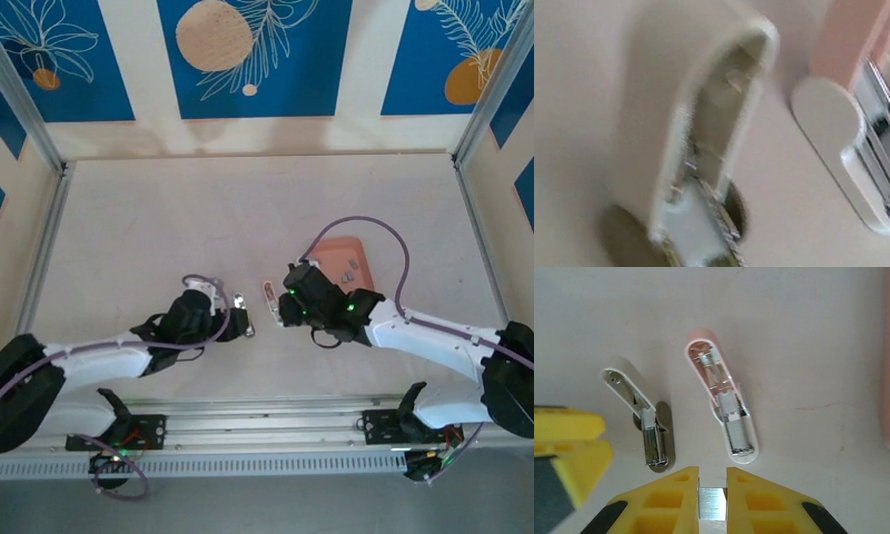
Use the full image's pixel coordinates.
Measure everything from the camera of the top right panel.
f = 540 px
Q1. Next: depth of the surface at (886, 58) minus depth of the white stapler located at (689, 201). (in inches)
A1. 1.6 inches.

Q2. Report the depth value at the surface at (782, 96). (in inches)
A2. 6.9 inches.

Q3. Which is the more faraway one, the surface at (811, 2) or the surface at (676, 164)?
A3. The surface at (811, 2).

Q4. Is it the case that the surface at (669, 174) is closer to the camera than the surface at (708, 233)?
A4. Yes.

